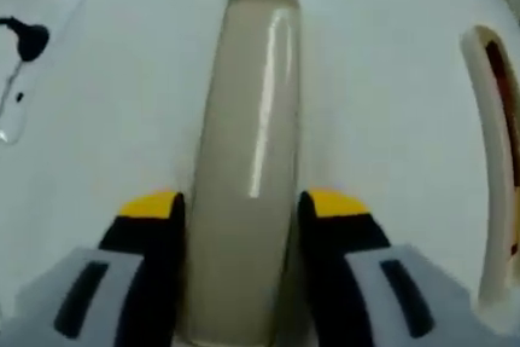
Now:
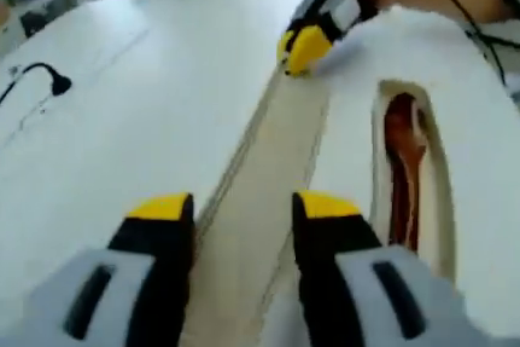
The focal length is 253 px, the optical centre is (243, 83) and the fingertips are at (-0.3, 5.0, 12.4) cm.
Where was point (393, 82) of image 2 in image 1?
[483, 29]
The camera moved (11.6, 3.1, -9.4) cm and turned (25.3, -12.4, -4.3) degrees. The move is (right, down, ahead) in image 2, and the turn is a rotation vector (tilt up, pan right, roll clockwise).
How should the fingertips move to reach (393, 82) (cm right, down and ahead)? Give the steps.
Same point in image 1: (483, 29)
Lens distortion: too large to triangulate
Depth ~ 19.4 cm
Right of the camera ~ 13.2 cm
Down from the camera ~ 0.0 cm
From the fingertips = (right, down, depth) - fingertips = (13.2, 0.0, 19.4) - (-0.3, 5.0, 12.4) = (13.5, -5.0, 7.0) cm
Between the fingers? no
